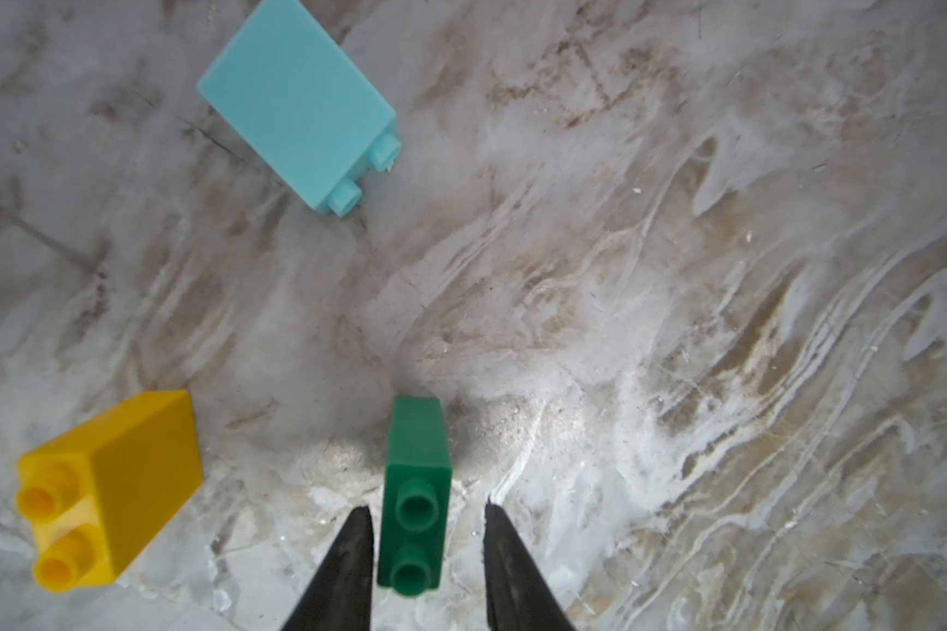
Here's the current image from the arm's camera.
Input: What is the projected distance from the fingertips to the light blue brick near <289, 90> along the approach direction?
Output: Approx. 0.045 m.
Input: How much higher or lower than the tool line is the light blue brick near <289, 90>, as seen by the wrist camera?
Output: Just 0.094 m up.
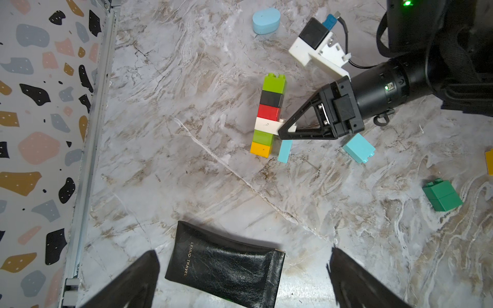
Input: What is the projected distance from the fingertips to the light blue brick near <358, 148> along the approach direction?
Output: Approx. 0.219 m.
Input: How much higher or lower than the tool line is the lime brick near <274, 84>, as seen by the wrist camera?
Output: Just 0.065 m up.
